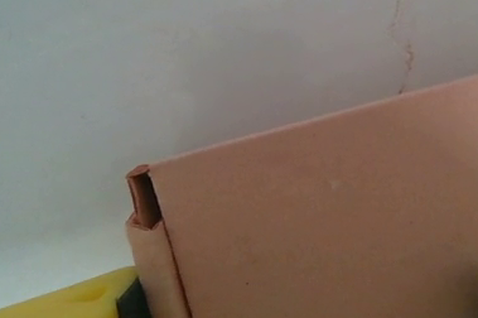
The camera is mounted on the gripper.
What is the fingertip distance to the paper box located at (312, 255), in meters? approx 0.012 meters
